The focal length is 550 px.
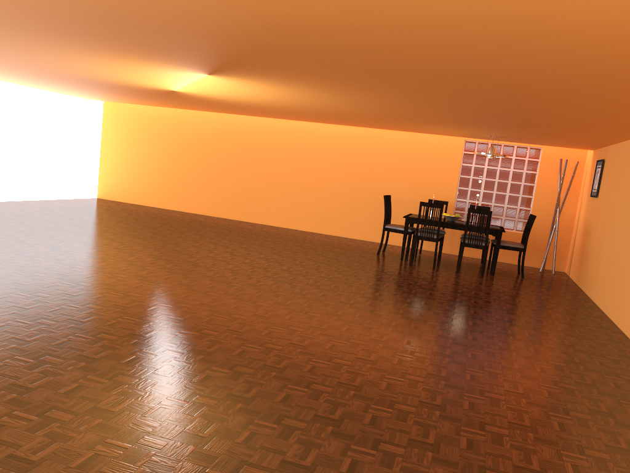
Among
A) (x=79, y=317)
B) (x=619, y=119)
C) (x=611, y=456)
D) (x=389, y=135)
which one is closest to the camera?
(x=611, y=456)

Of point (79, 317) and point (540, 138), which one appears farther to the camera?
point (540, 138)

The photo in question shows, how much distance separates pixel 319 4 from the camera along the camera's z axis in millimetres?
2139

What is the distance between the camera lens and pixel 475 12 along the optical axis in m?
1.99

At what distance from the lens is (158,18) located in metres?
2.72

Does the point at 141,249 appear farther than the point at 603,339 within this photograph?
Yes

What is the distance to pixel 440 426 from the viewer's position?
246cm

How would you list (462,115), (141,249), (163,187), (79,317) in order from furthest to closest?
(163,187) → (141,249) → (462,115) → (79,317)

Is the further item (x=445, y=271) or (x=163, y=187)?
(x=163, y=187)

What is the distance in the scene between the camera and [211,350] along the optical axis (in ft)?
10.0

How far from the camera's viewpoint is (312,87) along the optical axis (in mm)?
4512

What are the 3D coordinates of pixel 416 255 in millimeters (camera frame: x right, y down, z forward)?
(1396, 259, 7523)

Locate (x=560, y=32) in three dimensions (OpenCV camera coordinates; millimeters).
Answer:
(953, -791, 2115)

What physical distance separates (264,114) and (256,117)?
3.82 ft

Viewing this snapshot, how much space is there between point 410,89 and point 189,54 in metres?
1.58

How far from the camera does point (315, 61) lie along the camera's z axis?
11.0 ft

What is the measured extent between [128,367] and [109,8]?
1746 mm

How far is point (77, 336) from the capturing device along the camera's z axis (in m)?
3.02

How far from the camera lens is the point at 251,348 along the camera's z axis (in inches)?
124

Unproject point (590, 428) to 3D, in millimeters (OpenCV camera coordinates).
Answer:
(1332, 928, 2634)

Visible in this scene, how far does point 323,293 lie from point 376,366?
167 centimetres

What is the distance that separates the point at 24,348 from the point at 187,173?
6.90m

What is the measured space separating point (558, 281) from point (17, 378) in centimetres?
629
